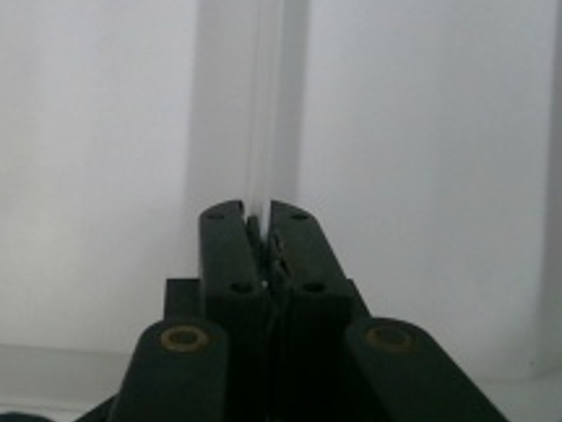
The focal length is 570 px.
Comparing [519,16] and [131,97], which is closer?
[131,97]

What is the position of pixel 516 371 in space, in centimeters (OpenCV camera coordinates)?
(7.5, 5.2, 19.7)

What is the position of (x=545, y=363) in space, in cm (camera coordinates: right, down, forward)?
(8.5, 5.0, 19.8)

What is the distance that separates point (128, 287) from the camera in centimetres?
17.7

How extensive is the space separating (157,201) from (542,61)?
136 mm

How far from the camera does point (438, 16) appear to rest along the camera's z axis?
0.20 metres

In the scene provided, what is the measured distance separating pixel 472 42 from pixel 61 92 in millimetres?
137

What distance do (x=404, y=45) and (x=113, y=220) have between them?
11.2 centimetres

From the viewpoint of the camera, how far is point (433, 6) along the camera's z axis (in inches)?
7.76

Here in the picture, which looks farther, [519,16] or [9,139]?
[519,16]

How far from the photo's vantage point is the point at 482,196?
19.8cm

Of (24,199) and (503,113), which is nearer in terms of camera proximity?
(24,199)

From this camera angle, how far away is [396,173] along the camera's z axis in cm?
19.3

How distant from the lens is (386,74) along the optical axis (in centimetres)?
19.4

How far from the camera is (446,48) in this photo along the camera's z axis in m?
0.20

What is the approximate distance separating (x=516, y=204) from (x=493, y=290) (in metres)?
0.03

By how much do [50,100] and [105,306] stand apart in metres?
0.07

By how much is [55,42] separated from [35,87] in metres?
0.02

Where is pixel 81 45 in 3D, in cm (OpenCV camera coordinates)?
(-6.5, -5.4, 17.8)

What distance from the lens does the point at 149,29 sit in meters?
0.18

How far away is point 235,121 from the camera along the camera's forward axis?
184mm
